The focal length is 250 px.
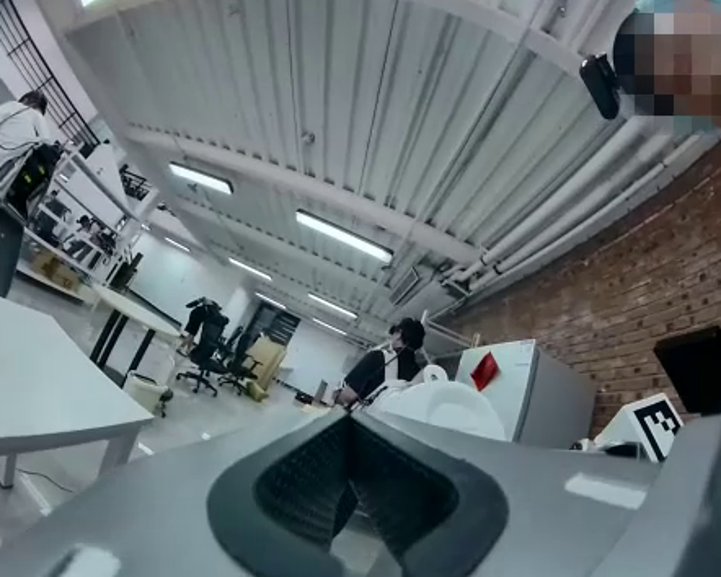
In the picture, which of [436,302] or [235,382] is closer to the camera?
[436,302]

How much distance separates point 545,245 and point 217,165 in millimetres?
3810

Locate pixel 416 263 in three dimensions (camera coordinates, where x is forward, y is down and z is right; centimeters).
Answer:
(333.9, -34.8, 77.3)

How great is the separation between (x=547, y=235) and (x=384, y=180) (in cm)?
149.7

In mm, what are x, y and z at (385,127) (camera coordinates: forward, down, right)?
(1761, -1281, 215)

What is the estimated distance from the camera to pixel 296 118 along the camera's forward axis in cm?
192.1

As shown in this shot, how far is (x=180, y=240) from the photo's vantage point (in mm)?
4426

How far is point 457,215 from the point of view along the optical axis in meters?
2.31

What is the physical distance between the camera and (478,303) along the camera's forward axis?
2.74 metres

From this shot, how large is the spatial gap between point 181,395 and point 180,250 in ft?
11.42

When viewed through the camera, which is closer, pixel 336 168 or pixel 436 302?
pixel 336 168

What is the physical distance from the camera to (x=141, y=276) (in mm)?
4263

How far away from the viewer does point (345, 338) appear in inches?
210.08

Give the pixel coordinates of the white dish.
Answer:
[442, 405]

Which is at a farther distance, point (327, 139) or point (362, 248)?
point (362, 248)

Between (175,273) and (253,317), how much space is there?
1989mm

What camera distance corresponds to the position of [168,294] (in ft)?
14.11

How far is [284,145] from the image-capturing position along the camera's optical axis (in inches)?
90.75
